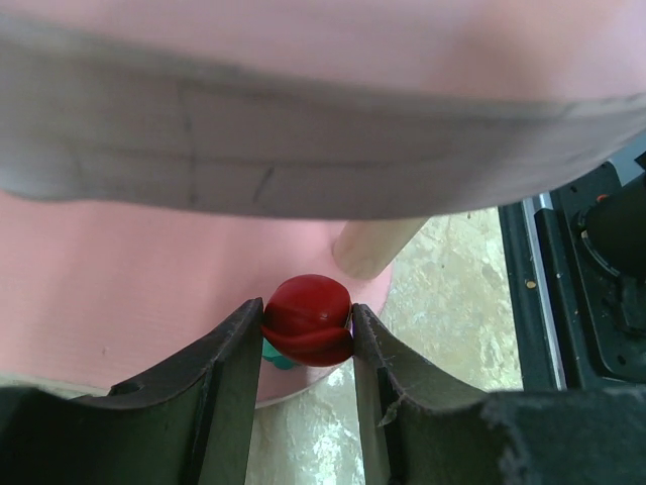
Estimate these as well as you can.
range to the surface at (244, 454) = 112 mm
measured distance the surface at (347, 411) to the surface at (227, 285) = 90 mm
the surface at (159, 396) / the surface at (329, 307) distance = 79 mm
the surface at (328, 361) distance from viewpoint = 136 mm
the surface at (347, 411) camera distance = 203 mm
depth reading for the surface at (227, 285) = 188 mm
